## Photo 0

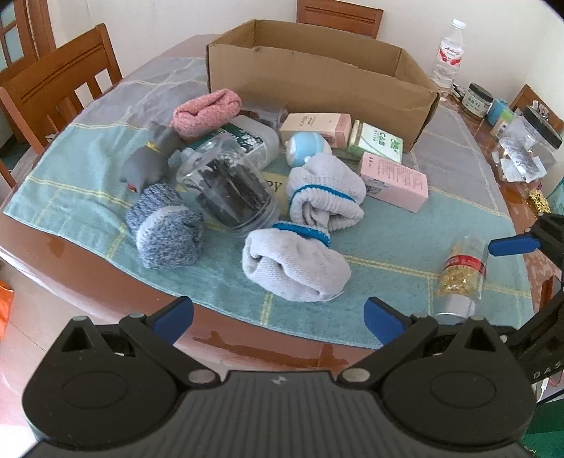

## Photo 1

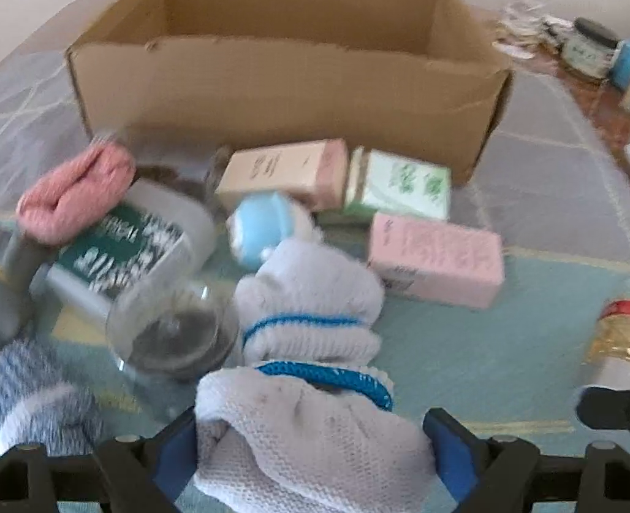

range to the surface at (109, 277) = 21.4 cm
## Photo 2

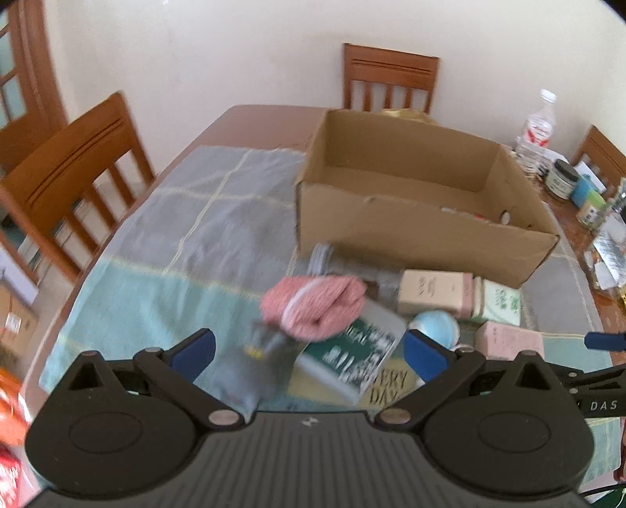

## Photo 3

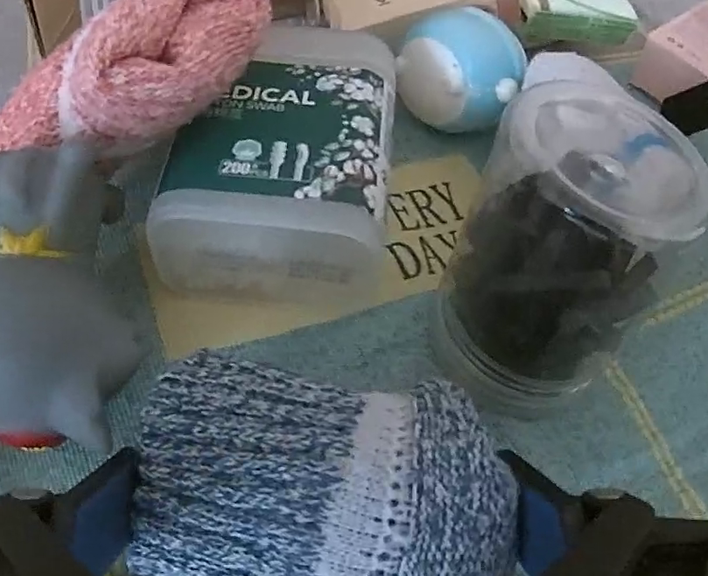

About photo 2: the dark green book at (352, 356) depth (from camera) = 22.0 cm
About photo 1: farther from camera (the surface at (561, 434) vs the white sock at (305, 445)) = the surface at (561, 434)
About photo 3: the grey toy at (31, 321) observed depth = 13.5 cm
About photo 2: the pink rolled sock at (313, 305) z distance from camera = 20.8 cm
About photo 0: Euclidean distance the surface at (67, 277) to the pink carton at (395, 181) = 34.3 cm
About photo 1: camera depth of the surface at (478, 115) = 28.3 cm
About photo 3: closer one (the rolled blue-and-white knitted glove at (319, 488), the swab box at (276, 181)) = the rolled blue-and-white knitted glove
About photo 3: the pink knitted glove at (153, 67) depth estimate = 13.6 cm
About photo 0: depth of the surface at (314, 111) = 30.4 cm
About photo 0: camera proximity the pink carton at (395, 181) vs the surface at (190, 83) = the pink carton at (395, 181)
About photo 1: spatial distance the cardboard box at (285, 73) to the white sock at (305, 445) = 22.4 cm
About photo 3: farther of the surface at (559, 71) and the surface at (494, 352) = the surface at (559, 71)
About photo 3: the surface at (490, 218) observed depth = 14.9 cm
